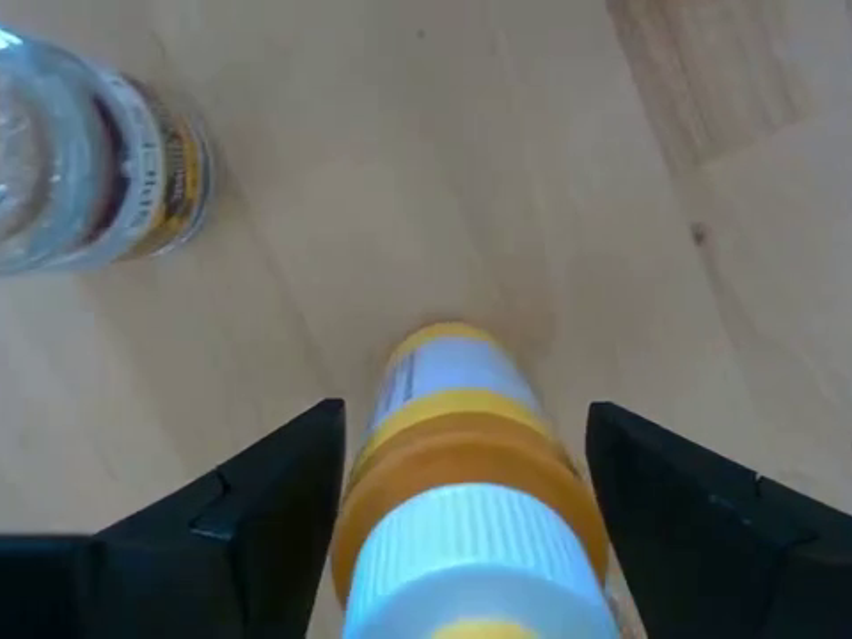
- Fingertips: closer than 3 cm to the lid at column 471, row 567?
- no
